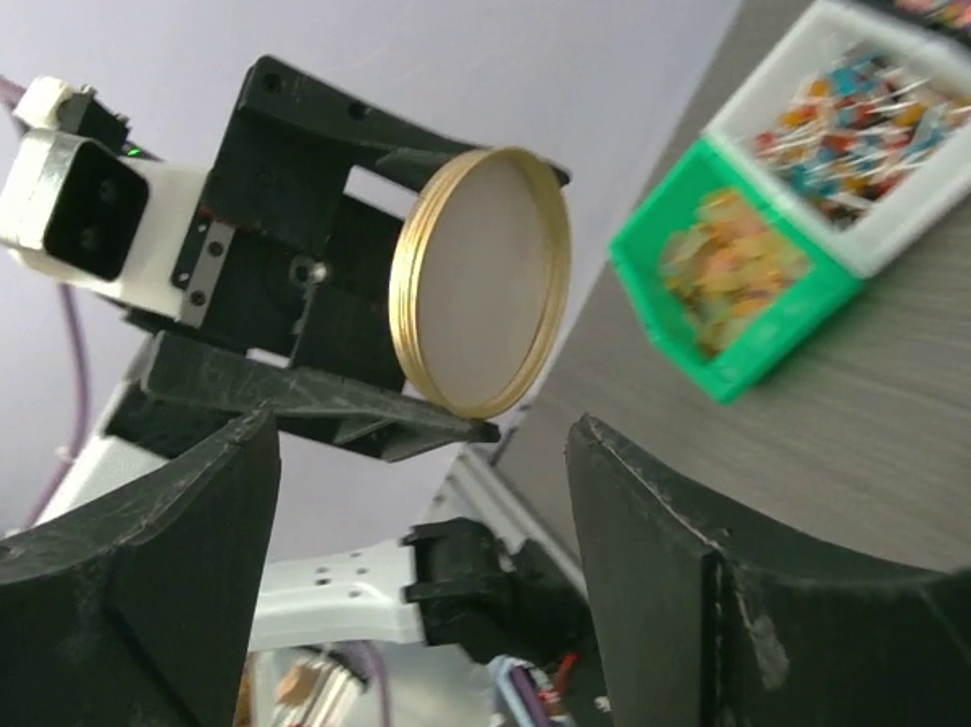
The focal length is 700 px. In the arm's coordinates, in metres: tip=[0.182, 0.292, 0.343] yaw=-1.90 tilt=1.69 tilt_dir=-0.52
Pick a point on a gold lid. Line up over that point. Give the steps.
Gold lid: pixel (485, 243)
Where the gripper would land: right of the image
Error right in the image ≈ 0.012 m, after correcting for the viewing angle (in raw pixels, the point is left of the landing spot)
Error up in the image ≈ 0.079 m
Image right, in the arm's axes = (cos(yaw), sin(yaw)) = (cos(-1.90), sin(-1.90)) = (-0.323, -0.946)
Image up, in the arm's axes = (-sin(yaw), cos(yaw)) = (0.946, -0.323)
Move = error right * image right + error up * image up = 0.012 * (-0.323, -0.946) + 0.079 * (0.946, -0.323) = (0.071, -0.037) m
Goal = tip + move = (0.182, 0.292) + (0.071, -0.037) = (0.253, 0.255) m
Length of the move = sqrt(0.071^2 + (-0.037)^2) = 0.080 m
Already lined up (within 0.02 m)? 0.080 >= 0.02, so no
